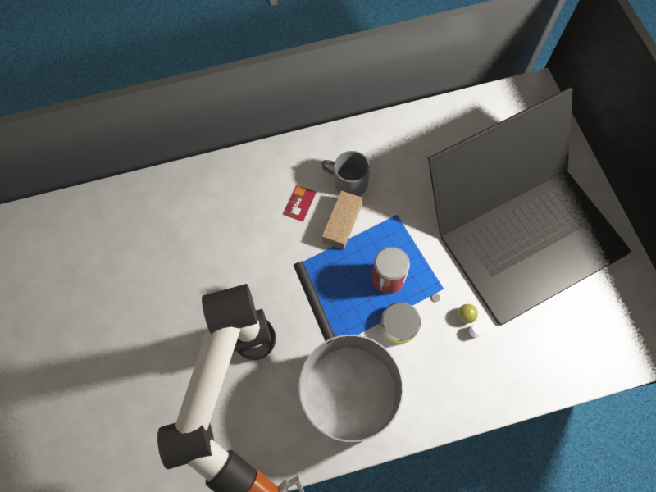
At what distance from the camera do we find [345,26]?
2.448 metres

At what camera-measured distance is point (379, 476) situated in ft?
5.775

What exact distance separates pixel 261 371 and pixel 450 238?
1.712ft

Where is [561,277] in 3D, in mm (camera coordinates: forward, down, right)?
(1202, 70, 521)

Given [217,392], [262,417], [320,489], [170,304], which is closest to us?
[217,392]

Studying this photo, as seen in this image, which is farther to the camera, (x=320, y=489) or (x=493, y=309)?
(x=320, y=489)

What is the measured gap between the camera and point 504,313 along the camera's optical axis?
3.858 ft

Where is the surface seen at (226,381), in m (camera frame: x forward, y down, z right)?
(1.150, 0.290, -0.216)

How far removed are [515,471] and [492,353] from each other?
32.45 inches

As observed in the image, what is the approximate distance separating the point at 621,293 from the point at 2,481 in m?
1.368

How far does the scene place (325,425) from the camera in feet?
3.635

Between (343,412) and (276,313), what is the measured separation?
0.846 feet

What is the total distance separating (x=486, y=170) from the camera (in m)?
1.185

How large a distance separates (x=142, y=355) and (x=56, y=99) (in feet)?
5.415

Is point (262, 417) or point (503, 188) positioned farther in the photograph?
point (503, 188)

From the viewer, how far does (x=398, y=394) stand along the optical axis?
1.078 m

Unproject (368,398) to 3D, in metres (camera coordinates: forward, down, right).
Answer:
(1.126, 0.318, 0.085)

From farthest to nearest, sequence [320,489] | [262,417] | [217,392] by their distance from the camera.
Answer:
[320,489] > [262,417] > [217,392]

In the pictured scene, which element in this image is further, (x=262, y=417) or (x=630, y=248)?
(x=630, y=248)

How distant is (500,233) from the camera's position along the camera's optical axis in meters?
1.245

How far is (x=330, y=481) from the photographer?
175.8 cm

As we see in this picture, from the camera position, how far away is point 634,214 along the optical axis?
1237 millimetres

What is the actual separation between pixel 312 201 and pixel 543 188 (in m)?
0.553
